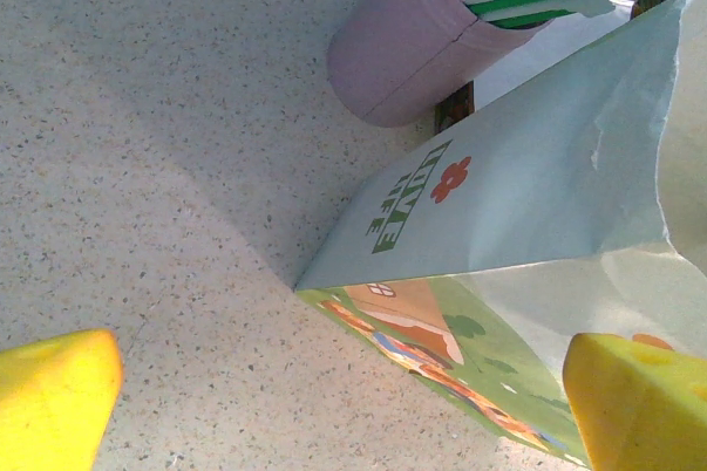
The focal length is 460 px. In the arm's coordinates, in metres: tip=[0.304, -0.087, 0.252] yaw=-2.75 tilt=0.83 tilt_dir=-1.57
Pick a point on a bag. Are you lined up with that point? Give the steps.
Bag: at (546, 222)
Spot straight below the gripper: (206, 328)
Offset right in the picture ≈ 0.060 m
Offset up in the picture ≈ 0.034 m
Picture right, in the arm's axes = (cos(yaw), sin(yaw)) = (cos(-2.75), sin(-2.75)) = (-0.924, -0.382)
Picture up, in the arm's axes = (-sin(yaw), cos(yaw)) = (0.382, -0.924)
Move = offset right × picture right + offset up × picture up = 0.060 × (-0.924, -0.382) + 0.034 × (0.382, -0.924) = (-0.042, -0.054) m
Target = tip + move = (0.304, -0.087) + (-0.042, -0.054) = (0.262, -0.141) m
Distance to move = √((-0.042)² + (-0.054)²) = 0.068 m
Lined up (within 0.02 m)? 0.068 ≥ 0.02, so no
